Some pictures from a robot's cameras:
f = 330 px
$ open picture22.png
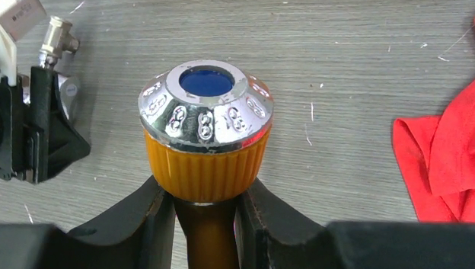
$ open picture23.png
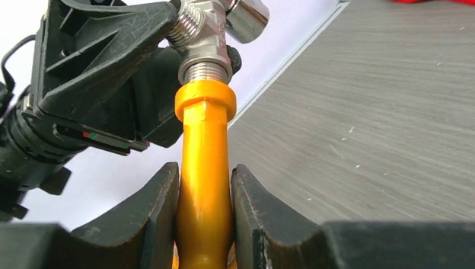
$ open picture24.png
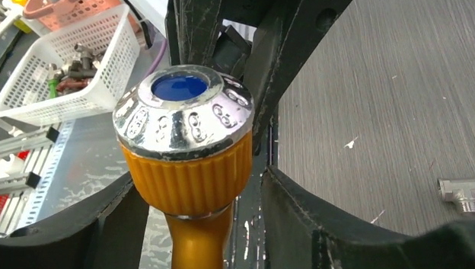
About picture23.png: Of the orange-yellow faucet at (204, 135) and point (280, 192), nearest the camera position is the orange-yellow faucet at (204, 135).
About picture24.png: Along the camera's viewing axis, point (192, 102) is 8.5 cm out.
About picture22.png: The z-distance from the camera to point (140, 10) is 36.3 cm.
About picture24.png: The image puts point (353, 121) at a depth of 46.8 cm.
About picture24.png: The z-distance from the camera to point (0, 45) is 344.3 cm.
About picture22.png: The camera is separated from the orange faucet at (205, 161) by 8.9 cm.
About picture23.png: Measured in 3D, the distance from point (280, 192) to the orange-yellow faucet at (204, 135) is 35.4 cm.
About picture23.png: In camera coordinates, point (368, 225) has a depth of 3.5 cm.
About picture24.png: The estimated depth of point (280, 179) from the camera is 12.3 cm.
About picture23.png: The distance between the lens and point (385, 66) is 52.4 cm.
